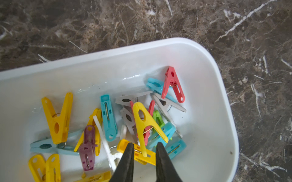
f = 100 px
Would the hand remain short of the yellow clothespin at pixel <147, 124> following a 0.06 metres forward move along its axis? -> no
